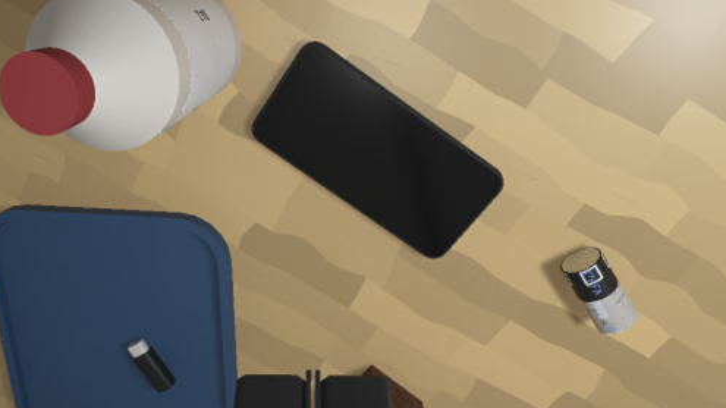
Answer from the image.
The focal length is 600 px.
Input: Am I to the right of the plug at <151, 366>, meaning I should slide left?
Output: yes
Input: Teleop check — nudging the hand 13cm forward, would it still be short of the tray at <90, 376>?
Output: yes
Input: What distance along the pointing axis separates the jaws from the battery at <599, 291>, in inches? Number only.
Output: 6.9
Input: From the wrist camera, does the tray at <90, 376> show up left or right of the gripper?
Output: left
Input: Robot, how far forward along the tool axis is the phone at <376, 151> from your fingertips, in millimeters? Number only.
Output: 232
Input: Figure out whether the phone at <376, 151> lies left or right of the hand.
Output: right
